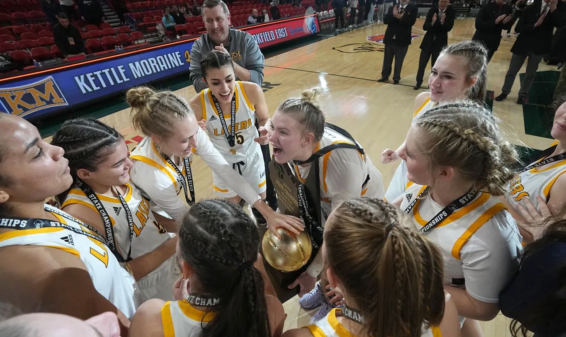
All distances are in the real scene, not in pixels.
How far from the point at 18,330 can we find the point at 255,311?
0.58m

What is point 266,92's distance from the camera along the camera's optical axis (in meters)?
6.39

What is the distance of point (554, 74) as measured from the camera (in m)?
6.92

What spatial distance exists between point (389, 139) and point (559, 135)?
2818 mm

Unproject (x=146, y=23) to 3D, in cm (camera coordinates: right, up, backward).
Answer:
(-490, 518, -984)

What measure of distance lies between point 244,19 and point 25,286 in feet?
42.4

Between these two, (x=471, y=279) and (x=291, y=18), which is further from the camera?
(x=291, y=18)

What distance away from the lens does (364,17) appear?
1578 cm

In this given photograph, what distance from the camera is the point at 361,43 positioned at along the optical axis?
37.1 ft

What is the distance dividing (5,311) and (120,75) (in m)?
6.32

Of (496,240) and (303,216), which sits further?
(303,216)

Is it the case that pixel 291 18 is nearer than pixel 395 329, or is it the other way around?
pixel 395 329

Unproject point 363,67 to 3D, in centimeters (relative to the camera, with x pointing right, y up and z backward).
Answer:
(243, 304, -827)

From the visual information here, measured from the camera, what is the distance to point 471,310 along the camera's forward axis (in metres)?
1.15

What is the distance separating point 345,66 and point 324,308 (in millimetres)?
7845

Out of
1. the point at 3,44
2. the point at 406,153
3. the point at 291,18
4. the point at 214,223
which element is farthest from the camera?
the point at 291,18

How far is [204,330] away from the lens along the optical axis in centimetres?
88

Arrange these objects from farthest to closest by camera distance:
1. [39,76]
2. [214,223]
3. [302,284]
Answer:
[39,76], [302,284], [214,223]

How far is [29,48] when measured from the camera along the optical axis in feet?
22.3

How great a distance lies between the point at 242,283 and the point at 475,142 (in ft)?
3.47

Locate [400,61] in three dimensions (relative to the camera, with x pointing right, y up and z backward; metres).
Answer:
(2.85, 2.59, -6.67)

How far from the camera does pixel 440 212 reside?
124 cm

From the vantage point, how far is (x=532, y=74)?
5.19 m
